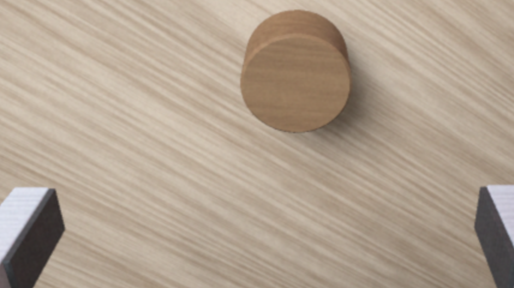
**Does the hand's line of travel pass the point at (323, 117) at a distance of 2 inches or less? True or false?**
True

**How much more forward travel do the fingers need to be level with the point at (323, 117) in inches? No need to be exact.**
3 inches

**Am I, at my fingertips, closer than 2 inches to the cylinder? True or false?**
False

